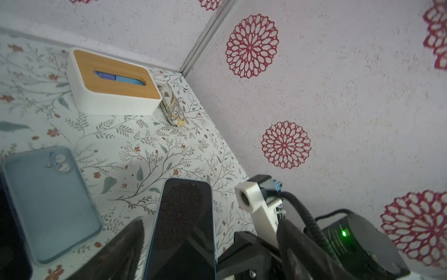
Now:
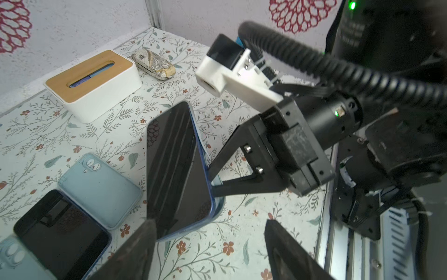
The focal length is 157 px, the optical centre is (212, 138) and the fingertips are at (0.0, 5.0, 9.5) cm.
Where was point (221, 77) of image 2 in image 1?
[259, 206]
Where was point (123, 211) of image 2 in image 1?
[66, 245]
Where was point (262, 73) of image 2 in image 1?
[276, 215]
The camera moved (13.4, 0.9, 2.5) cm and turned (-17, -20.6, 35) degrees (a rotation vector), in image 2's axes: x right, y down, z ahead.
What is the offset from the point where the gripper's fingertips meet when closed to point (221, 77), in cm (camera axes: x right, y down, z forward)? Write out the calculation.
Same point in image 1: (259, 206)
Lens distortion: small
Corrected for the turn = (259, 206) rotated by (17, 20.6, -35) degrees = (347, 104)
Disparity in x = 347 − 221 = 126 px
Pixels from centre = 347 − 212 = 135 px
Depth = (focal length × move right − pixels from centre × move ahead) / disparity = (157 × 13.4 − 135 × 2.5) / 126 = (2103.8 − 337.5) / 126 = 1766.3 / 126 = 14.0 cm
Right of the camera ≈ 0.8 cm
Down from the camera ≈ -5.1 cm
Offset = (right, down, depth) − fingertips = (0.8, -5.1, 14.0) − (0.0, 5.0, 9.5) = (0.8, -10.1, 4.5) cm
Would the fingertips close on that exact spot? no
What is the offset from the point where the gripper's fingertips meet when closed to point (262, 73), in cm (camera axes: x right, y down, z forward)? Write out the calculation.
Same point in image 1: (276, 215)
Lens distortion: small
Corrected for the turn = (276, 215) rotated by (17, 20.6, -35) degrees = (376, 100)
Disparity in x = 376 − 262 = 114 px
Pixels from centre = 376 − 212 = 164 px
Depth = (focal length × move right − pixels from centre × move ahead) / disparity = (157 × 13.4 − 164 × 2.5) / 114 = (2103.8 − 410) / 114 = 1693.8 / 114 = 14.9 cm
Right of the camera ≈ 4.7 cm
Down from the camera ≈ -5.8 cm
Offset = (right, down, depth) − fingertips = (4.7, -5.8, 14.9) − (0.0, 5.0, 9.5) = (4.7, -10.8, 5.4) cm
Would the fingertips close on that exact spot? no
